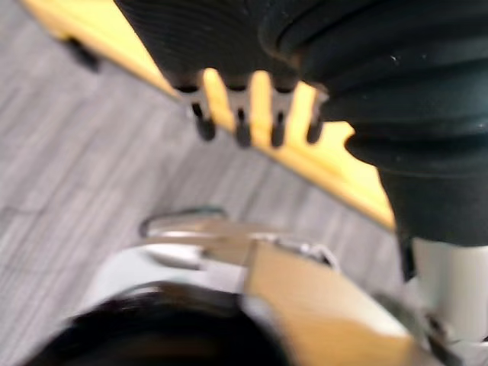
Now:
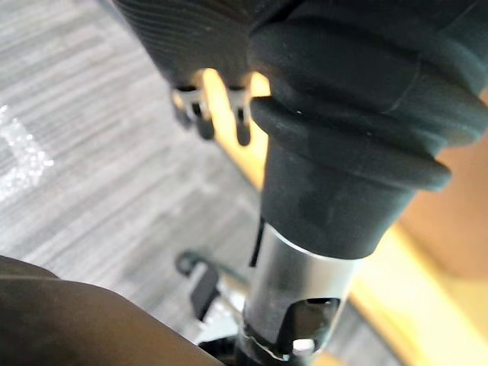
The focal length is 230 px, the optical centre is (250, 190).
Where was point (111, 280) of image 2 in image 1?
[82, 243]
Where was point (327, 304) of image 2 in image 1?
moved
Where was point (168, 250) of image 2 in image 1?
[128, 198]
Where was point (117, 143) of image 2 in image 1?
[25, 106]
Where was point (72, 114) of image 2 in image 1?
out of view
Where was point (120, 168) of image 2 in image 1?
[40, 132]
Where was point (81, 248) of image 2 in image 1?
[38, 223]
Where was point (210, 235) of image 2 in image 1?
[166, 171]
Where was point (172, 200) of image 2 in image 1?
[112, 148]
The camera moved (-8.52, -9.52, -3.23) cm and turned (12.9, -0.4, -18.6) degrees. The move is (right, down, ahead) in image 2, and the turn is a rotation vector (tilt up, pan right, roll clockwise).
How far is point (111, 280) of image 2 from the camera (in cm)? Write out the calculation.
Match in image 1: (82, 243)
Lens distortion: small
With the camera's turn undone = (82, 243) rotated by (-12.9, 0.4, 18.6) degrees = (59, 239)
Shift in x = 59 - 111 = -52 px
Pixels from centre = 59 - 250 = -191 px
Depth = (focal length × move right - pixels from centre × move ahead) / shift = (230 × (-8.52) - (-191) × (-3.23)) / (-52) = (-1959.6 - 616.93) / (-52) = -2576.53 / (-52) = 49.5 cm
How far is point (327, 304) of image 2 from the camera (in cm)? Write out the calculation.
Match in image 1: it moved, so can't triangulate
Depth by eye ≈ 11.4 cm
